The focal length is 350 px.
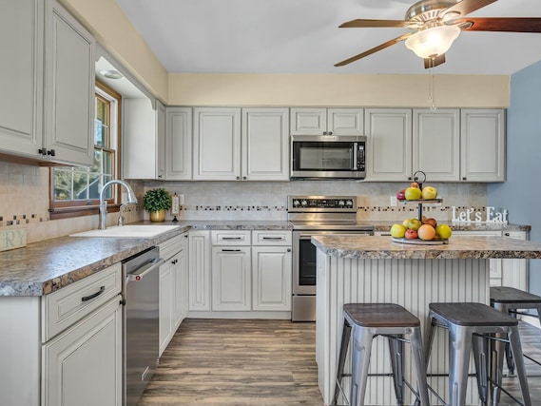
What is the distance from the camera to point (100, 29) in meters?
2.03

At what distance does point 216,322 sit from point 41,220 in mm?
1831

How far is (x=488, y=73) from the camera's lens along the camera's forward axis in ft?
12.1

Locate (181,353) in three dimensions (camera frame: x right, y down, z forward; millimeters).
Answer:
(-670, 1123, 2588)

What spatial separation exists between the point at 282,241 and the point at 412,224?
1.57m

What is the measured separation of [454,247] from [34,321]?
1.81 m

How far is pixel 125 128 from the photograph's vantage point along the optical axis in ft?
10.9

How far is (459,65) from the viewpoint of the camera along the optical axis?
345cm

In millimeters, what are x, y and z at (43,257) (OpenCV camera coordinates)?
(-969, 231, 1454)

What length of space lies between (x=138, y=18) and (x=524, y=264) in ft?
13.0

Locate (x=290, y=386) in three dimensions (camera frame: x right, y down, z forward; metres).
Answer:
(0.12, 1.14, 2.17)

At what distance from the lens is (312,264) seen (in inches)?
131

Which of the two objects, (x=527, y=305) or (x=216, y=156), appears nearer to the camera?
(x=527, y=305)

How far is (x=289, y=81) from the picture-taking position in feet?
12.0

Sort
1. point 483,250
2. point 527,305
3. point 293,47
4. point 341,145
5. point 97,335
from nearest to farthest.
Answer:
point 97,335 < point 483,250 < point 527,305 < point 293,47 < point 341,145

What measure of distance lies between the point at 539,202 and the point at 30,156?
398cm

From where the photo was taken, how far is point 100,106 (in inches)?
119

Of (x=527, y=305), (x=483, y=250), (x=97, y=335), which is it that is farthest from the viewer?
(x=527, y=305)

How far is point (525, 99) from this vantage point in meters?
3.52

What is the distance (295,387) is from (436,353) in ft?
2.79

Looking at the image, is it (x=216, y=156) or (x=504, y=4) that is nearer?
(x=504, y=4)

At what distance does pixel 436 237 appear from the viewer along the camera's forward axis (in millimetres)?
1896

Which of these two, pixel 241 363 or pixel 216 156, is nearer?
pixel 241 363
